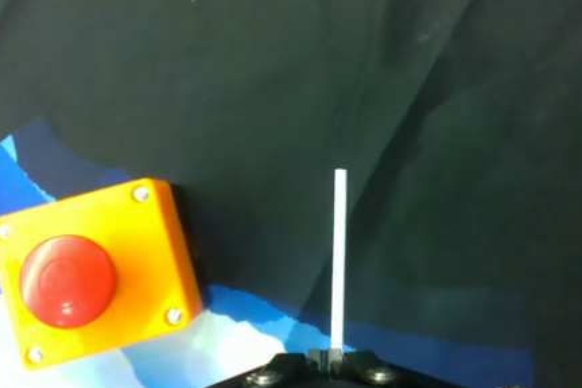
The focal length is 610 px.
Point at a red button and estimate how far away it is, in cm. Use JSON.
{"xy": [69, 270], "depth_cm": 25.4}
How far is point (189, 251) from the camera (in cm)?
33.9
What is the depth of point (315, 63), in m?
0.344
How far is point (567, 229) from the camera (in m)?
0.346
